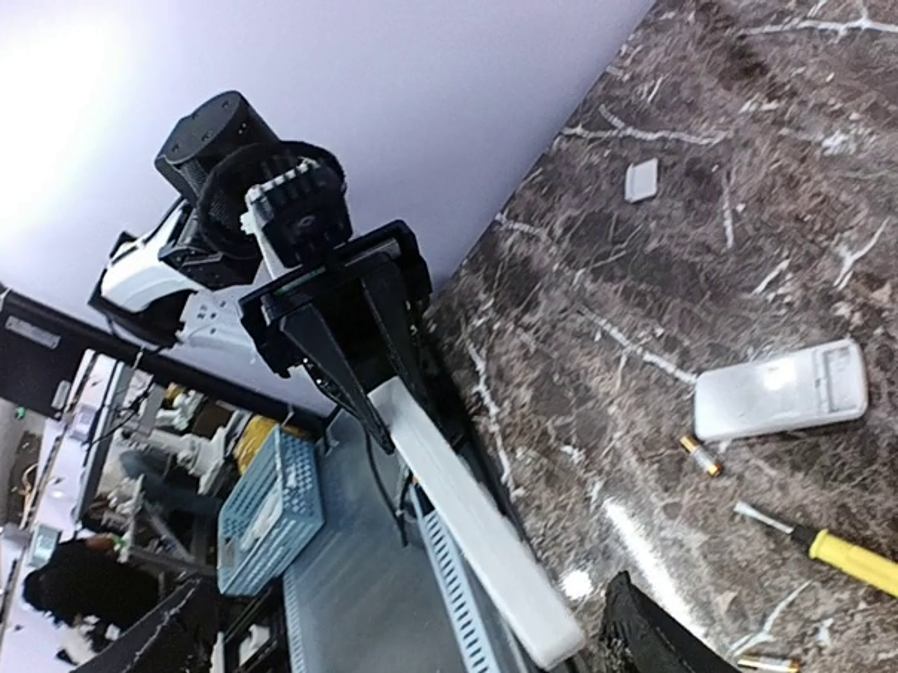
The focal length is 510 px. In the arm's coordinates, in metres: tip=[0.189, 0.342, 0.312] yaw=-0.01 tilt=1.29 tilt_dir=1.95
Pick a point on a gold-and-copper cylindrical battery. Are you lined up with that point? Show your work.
Gold-and-copper cylindrical battery: pixel (701, 456)
Where the gripper would land if lowered straight down: (781, 609)
Gap right in the image ~ -0.029 m
Gap up in the image ~ 0.128 m
Image right, in the arm's axes = (cos(yaw), sin(yaw)) = (cos(-0.01), sin(-0.01)) = (1.000, -0.010)
Image up, in the arm's axes = (-sin(yaw), cos(yaw)) = (0.010, 1.000)
Move = gap right * image right + gap up * image up = -0.029 * (1.000, -0.010) + 0.128 * (0.010, 1.000) = (-0.028, 0.128) m
Goal = tip + move = (0.189, 0.342) + (-0.028, 0.128) = (0.161, 0.470) m
Length of the move = sqrt((-0.028)**2 + 0.128**2) = 0.131 m
Lined up (within 0.02 m)? 0.131 >= 0.02, so no
